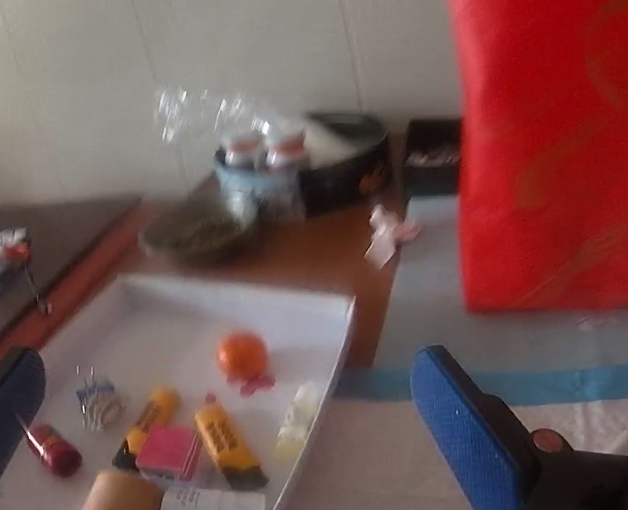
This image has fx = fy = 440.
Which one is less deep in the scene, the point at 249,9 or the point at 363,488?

the point at 363,488

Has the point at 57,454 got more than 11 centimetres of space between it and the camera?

yes

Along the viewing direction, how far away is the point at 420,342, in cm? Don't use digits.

thirty-five centimetres

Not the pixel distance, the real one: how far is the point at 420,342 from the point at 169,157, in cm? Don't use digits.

seventy-one centimetres

